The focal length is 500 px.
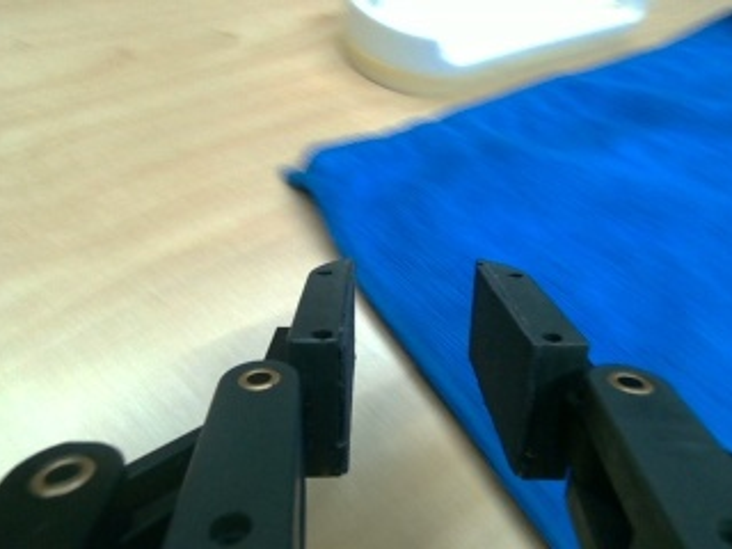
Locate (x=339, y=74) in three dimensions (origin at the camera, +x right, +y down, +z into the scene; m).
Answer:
(-0.011, -0.082, 0.203)

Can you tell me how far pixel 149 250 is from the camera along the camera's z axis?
139 mm

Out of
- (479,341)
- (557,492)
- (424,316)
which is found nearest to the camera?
(479,341)

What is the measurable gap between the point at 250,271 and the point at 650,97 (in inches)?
7.80

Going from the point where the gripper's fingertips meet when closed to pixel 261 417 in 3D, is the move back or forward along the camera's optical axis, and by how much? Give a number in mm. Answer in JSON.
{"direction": "back", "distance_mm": 51}

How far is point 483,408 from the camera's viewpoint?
4.99 inches

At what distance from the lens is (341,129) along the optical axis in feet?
0.599

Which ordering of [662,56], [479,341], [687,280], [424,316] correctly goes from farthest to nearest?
[662,56]
[687,280]
[424,316]
[479,341]

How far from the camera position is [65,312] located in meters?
0.124

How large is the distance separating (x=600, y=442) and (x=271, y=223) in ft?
0.371

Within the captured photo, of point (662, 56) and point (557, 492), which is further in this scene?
point (662, 56)

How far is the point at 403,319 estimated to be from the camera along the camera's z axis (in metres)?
0.138

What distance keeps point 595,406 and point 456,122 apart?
0.147 m

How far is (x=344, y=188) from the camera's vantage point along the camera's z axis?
161 mm

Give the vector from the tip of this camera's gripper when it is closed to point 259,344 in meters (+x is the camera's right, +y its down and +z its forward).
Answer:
(-0.038, 0.012, 0.016)

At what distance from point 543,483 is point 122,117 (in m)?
0.171

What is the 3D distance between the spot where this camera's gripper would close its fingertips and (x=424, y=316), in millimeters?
28

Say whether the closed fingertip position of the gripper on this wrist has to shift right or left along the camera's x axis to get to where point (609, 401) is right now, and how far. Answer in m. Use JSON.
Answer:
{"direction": "right", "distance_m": 0.021}

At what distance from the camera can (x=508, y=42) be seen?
206 mm

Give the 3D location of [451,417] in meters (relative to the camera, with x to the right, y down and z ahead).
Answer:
(0.022, 0.037, 0.127)

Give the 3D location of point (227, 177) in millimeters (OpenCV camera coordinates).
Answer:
(-45, -32, 160)

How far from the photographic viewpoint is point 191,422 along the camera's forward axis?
11.5 centimetres

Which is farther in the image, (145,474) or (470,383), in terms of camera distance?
(470,383)

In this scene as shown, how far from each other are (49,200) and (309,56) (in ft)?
0.384

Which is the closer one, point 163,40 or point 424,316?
point 424,316

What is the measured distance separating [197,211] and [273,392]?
9.9 centimetres

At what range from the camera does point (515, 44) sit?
205 millimetres
